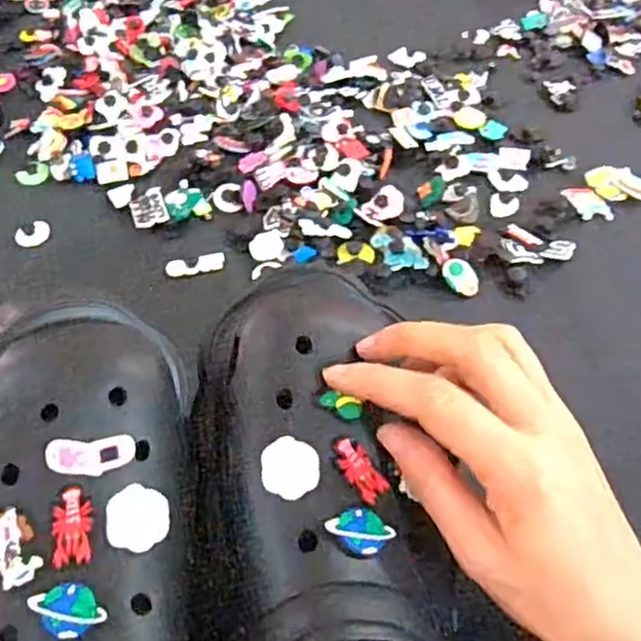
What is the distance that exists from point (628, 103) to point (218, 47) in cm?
37.8

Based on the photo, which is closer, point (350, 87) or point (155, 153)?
point (155, 153)

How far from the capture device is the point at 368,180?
0.530 metres

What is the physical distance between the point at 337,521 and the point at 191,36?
0.511m

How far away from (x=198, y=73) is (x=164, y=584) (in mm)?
471

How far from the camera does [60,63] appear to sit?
0.596 metres

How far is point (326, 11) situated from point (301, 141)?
235 mm

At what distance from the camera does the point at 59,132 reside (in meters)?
0.549

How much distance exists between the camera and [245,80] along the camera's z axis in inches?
22.94

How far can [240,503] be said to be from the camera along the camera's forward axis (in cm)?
28.9

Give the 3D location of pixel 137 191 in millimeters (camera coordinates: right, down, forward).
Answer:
(-146, -103, 514)

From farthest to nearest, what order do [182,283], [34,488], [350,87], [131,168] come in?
[350,87]
[131,168]
[182,283]
[34,488]

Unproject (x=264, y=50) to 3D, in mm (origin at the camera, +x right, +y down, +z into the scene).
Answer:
(-56, -270, 635)

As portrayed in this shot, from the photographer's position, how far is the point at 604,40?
0.659 meters

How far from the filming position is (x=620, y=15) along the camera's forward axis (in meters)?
0.679

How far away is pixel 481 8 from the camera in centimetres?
70.8

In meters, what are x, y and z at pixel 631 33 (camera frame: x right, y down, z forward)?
(0.310, -0.288, 0.669)

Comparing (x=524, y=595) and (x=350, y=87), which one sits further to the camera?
(x=350, y=87)

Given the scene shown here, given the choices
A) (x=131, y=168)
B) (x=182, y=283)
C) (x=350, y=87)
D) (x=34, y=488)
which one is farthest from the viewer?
(x=350, y=87)

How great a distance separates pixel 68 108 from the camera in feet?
1.865

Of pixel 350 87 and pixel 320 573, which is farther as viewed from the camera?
pixel 350 87

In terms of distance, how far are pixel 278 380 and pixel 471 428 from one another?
82 mm

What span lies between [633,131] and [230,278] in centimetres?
38.0
